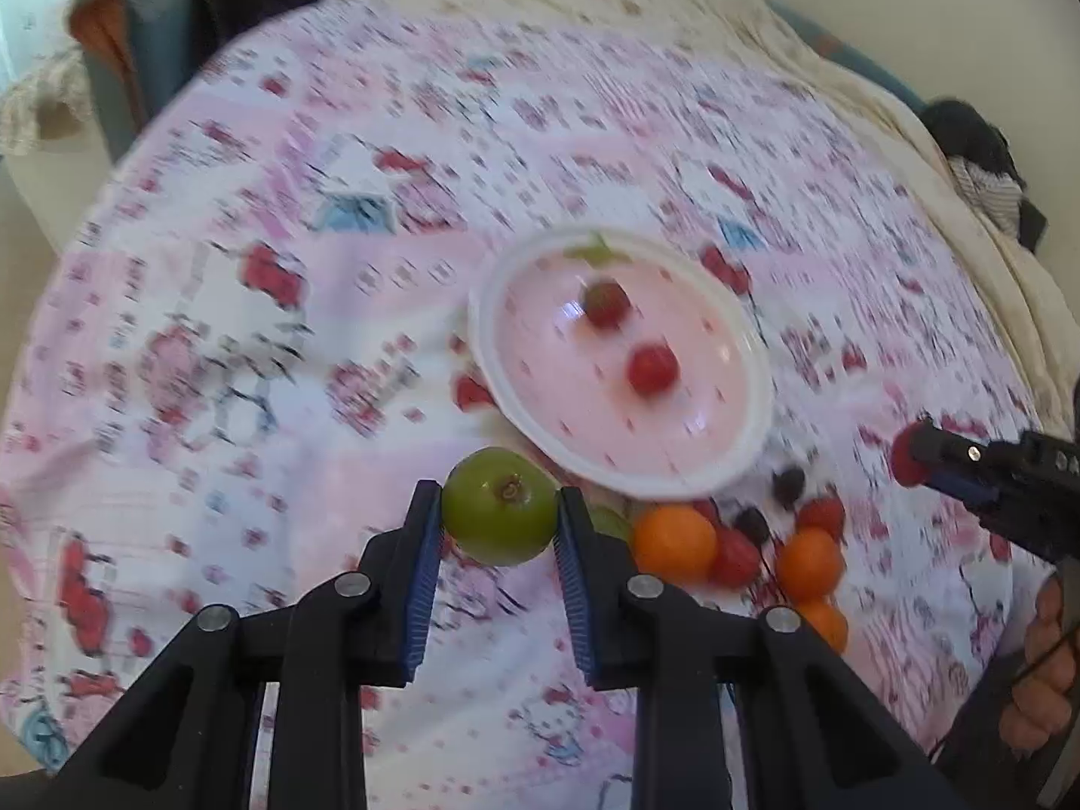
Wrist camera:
Treating the picture as a map oriented with south at the top, which is further south: the large orange near (809,568) or the red round fruit near (654,370)?
[A] the red round fruit [B] the large orange
[A] the red round fruit
Which way should the camera pan to bring the large orange near (809,568) to the middle of the frame: right or left?
[A] right [B] left
[A] right
Is the arm less likely to bump nearby things while moving the pink plate near (558,374) than while moving the red round fruit near (654,370)?
[A] yes [B] no
[B] no
In standard image coordinates, where y grows downward, which of the red round fruit near (654,370) or the large orange near (809,568) has the larger y value?
[A] the red round fruit [B] the large orange
[B] the large orange
When grasped by the same hand, would the pink plate near (558,374) stick out further from the fingers than the large orange near (809,568)?
[A] no [B] yes
[B] yes
Suppose a laser rangefinder on the camera measures both. Which reflection returns later, the green fruit near (499,503) or the large orange near (809,568)?
[A] the large orange [B] the green fruit
[A] the large orange
